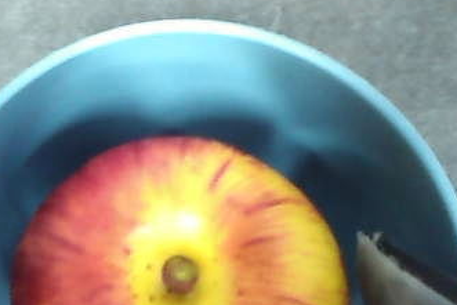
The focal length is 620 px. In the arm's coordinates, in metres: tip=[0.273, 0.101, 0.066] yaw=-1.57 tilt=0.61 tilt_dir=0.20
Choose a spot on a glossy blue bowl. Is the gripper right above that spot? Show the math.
Glossy blue bowl: at (115, 79)
Spot straight below the gripper: (151, 252)
Offset right in the picture ≈ -0.011 m
Offset up in the picture ≈ 0.043 m
Picture right, in the arm's axes = (cos(yaw), sin(yaw)) = (cos(-1.57), sin(-1.57)) = (0.001, -1.000)
Picture up, in the arm's axes = (-sin(yaw), cos(yaw)) = (1.000, 0.001)
Move = offset right × picture right + offset up × picture up = -0.011 × (0.001, -1.000) + 0.043 × (1.000, 0.001) = (0.043, 0.011) m
Target = tip + move = (0.273, 0.101) + (0.043, 0.011) = (0.316, 0.112) m
Distance to move = √(0.043² + 0.011²) = 0.044 m
Lined up (within 0.02 m)? 0.044 ≥ 0.02, so no
